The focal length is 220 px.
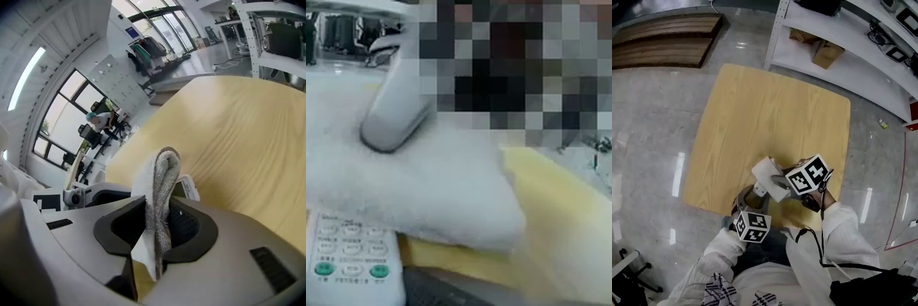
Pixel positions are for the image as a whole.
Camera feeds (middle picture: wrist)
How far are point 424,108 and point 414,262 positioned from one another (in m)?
0.095

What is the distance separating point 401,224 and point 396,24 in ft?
6.087

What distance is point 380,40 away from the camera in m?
1.320

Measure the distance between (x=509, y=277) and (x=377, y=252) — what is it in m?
0.100

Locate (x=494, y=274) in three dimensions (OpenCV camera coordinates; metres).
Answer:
(0.030, 0.081, 0.153)

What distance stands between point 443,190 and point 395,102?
5.3 centimetres

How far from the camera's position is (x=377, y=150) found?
0.382 feet

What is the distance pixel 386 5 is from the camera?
0.905 metres

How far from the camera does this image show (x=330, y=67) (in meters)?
1.043

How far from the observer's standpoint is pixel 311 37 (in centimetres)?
89.6

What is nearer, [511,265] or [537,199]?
[511,265]

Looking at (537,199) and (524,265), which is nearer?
(524,265)

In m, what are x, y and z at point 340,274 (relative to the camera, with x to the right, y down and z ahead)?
(-0.044, 0.051, 0.074)

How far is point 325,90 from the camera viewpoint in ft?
0.397

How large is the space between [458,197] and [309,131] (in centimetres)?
9.3

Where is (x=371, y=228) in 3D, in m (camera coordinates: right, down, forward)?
(-0.044, 0.042, 0.110)

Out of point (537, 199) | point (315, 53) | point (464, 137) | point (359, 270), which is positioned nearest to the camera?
point (359, 270)

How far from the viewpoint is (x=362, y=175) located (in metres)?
0.110

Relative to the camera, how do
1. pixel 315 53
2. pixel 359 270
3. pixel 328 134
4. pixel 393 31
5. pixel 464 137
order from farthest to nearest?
pixel 393 31 > pixel 315 53 > pixel 464 137 > pixel 328 134 > pixel 359 270

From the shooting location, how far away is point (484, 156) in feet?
0.463

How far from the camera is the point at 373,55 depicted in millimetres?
1295

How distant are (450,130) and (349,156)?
0.060 meters

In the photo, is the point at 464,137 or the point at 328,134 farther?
the point at 464,137
